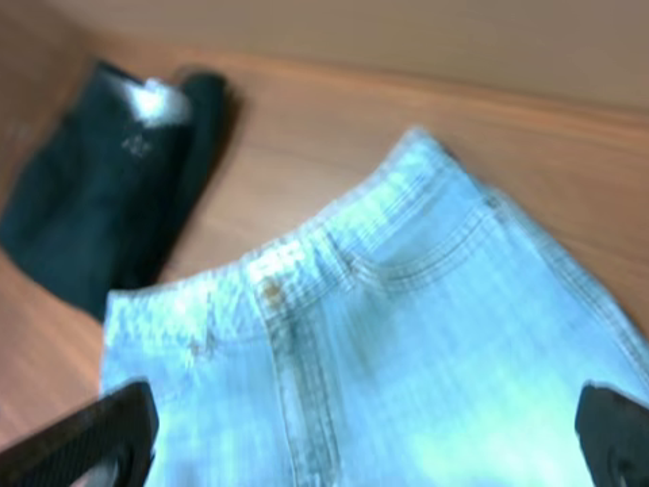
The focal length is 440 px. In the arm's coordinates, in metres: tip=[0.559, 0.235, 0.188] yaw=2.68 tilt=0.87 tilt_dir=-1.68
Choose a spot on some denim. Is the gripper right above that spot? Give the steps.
Denim: at (377, 356)
Going straight down, the gripper lands at: (500, 411)
Offset right in the picture ≈ -0.083 m
Offset up in the picture ≈ 0.036 m
Picture right, in the arm's axes = (cos(yaw), sin(yaw)) = (cos(2.68), sin(2.68)) = (-0.895, 0.445)
Picture up, in the arm's axes = (-sin(yaw), cos(yaw)) = (-0.445, -0.895)
Move = offset right * picture right + offset up * picture up = -0.083 * (-0.895, 0.445) + 0.036 * (-0.445, -0.895) = (0.058, -0.069) m
New position = tip + move = (0.559, 0.235) + (0.058, -0.069) = (0.617, 0.166) m
Distance to move = sqrt(0.058^2 + (-0.069)^2) = 0.090 m
Lined up (within 0.02 m)? 0.090 >= 0.02, so no
